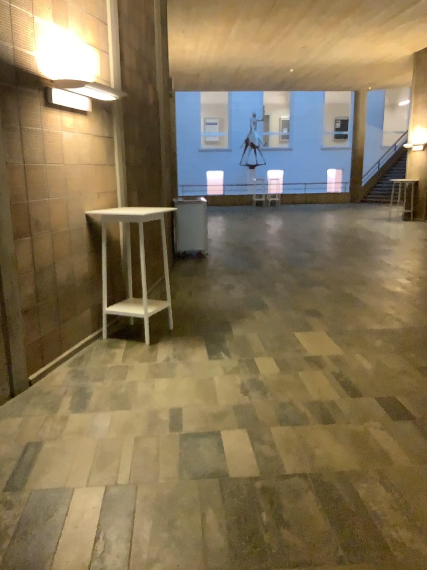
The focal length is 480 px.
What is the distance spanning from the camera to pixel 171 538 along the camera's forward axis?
6.62ft

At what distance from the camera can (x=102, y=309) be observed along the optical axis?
4.40 m

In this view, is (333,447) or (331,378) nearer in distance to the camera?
(333,447)

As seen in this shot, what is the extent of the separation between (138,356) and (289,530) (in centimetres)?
219

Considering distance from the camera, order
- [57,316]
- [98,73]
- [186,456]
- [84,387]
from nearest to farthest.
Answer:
[186,456]
[84,387]
[57,316]
[98,73]

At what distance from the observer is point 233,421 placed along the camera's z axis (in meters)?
2.94

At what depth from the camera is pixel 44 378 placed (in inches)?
139

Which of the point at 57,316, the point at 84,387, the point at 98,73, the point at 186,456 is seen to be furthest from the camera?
the point at 98,73

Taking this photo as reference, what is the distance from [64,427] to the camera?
2885 mm

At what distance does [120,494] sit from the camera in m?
2.28

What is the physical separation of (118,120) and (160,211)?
107 centimetres

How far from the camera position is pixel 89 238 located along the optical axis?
4.25 m

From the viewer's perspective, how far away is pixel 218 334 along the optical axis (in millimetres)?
4477

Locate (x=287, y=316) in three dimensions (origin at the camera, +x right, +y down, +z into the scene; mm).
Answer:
(765, 385, 4934)

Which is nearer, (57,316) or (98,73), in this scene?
(57,316)

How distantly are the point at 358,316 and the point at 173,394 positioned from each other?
239 centimetres

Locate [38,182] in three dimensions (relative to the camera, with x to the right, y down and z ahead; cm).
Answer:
(-124, -68, 341)

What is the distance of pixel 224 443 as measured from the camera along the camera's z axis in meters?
2.70

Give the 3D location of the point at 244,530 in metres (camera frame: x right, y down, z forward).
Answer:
(0.14, 1.08, 2.06)

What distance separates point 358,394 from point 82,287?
7.91 ft

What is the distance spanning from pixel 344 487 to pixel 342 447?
35 centimetres

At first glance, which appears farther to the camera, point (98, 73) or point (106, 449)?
point (98, 73)

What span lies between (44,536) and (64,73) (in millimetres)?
3191
